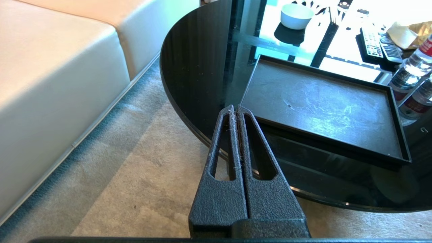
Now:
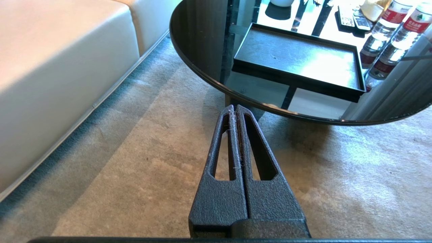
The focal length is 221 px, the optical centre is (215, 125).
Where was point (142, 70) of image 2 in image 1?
[135, 92]
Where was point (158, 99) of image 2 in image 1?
[151, 129]
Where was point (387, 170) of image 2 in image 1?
[416, 222]
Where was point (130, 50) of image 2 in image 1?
[118, 75]
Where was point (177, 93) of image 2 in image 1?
[172, 122]
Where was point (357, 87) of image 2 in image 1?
[399, 155]
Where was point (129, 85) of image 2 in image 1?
[118, 111]
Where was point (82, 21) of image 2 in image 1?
[55, 50]
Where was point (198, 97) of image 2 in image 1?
hidden
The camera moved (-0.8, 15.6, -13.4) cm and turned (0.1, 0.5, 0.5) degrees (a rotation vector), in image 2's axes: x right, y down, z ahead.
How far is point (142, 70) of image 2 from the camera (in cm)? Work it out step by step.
Same point in image 1: (135, 92)
Lens distortion: small
Without the rotation = (135, 92) rotated by (-0.1, -0.5, -0.5) degrees = (133, 93)
Shift in y = 93 − 70 = 23 px
Pixels from centre = 93 − 125 = -32 px
Depth = (focal length × move down − pixels from centre × move ahead) / shift = (221 × 15.6 − (-32) × (-13.4)) / 23 = (3447.6 − 428.8) / 23 = 3018.8 / 23 = 131.3 cm
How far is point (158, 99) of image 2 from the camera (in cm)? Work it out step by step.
Same point in image 1: (151, 129)
Lens distortion: small
Without the rotation = (151, 129) rotated by (-0.1, -0.5, -0.5) degrees = (149, 130)
Shift in y = 130 − 99 = 31 px
Pixels from centre = 130 − 125 = 5 px
Depth = (focal length × move down − pixels from centre × move ahead) / shift = (221 × 15.6 − 5 × (-13.4)) / 31 = (3447.6 − (-67)) / 31 = 3514.6 / 31 = 113.4 cm
